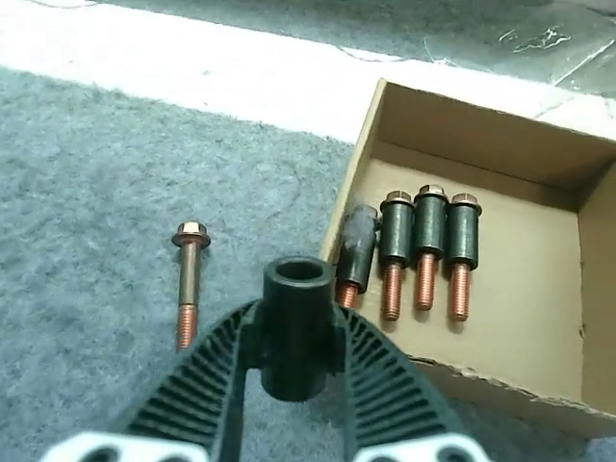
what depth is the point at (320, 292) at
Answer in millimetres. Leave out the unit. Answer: 108
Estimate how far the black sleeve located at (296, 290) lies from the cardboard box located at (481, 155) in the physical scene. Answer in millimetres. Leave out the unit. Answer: 216
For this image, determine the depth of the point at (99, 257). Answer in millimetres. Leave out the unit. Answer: 237
